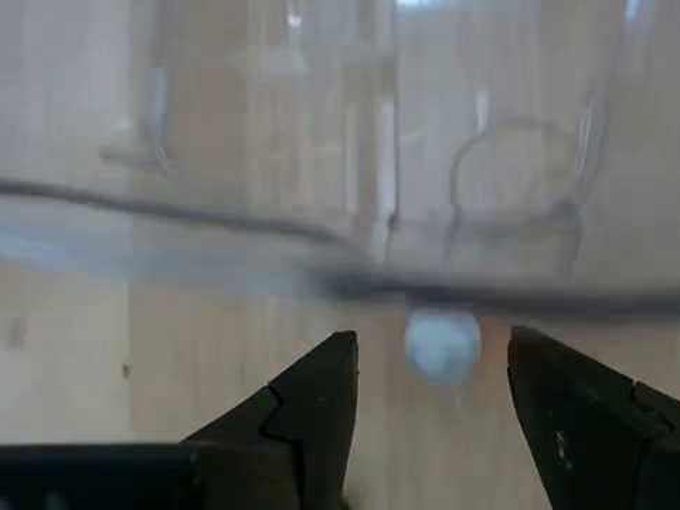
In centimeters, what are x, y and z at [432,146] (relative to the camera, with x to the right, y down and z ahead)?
(2.7, -3.1, 13.1)

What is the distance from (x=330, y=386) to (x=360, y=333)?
61mm

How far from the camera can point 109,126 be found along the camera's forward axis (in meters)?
0.172

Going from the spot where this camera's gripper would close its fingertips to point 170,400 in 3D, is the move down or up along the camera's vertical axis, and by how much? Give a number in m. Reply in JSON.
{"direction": "down", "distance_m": 0.029}

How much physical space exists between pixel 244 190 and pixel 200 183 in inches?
0.66

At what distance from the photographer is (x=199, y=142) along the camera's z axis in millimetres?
158

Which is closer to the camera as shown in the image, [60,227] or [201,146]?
[201,146]

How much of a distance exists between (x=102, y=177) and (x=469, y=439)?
0.152m

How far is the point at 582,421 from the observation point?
6.8 centimetres

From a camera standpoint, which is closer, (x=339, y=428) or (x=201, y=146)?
(x=339, y=428)

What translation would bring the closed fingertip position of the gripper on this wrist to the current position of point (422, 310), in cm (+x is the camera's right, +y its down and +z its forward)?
(0.3, -0.4, 2.4)

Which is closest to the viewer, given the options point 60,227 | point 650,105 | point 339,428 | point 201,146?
point 339,428

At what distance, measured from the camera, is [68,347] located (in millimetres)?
175

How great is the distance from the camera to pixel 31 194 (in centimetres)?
18.3

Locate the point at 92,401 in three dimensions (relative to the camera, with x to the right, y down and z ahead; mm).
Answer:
(-87, 52, 170)

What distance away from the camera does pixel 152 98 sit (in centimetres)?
16.6

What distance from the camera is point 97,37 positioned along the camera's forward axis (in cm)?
17.5

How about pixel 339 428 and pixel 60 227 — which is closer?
pixel 339 428

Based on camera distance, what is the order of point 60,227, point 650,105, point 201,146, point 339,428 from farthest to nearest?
point 60,227, point 201,146, point 650,105, point 339,428

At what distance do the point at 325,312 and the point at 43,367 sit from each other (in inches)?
4.49

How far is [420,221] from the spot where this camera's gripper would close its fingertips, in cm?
3.9

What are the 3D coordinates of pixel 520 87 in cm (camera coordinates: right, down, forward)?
(5.0, -4.7, 12.4)

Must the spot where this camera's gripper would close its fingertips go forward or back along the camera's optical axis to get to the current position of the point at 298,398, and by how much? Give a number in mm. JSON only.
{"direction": "back", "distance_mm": 37}

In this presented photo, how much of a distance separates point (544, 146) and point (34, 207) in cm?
18.1

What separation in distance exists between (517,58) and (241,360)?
12.3cm

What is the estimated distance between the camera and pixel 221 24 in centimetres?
15.7

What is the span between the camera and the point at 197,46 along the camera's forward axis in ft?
0.524
